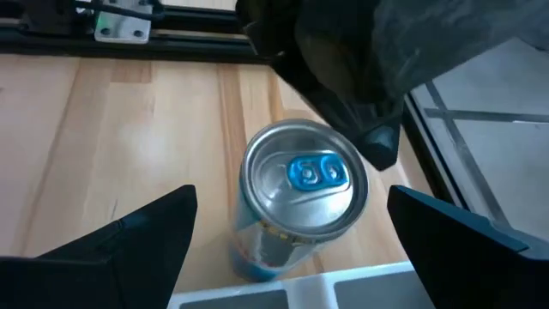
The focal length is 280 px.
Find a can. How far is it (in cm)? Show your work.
Pixel: (302, 196)
Edge pixels: (238, 194), (361, 213)
Apparent size = sqrt((361 - 238)^2 + (213 - 194)^2) = 124 px
Real size ≈ 4.8 cm
Depth = focal length * real size / apparent size = 280 * 4.8 / 124 = 10.8 cm
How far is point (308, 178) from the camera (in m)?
0.110
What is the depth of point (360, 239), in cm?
24.2
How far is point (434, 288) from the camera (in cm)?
8.3
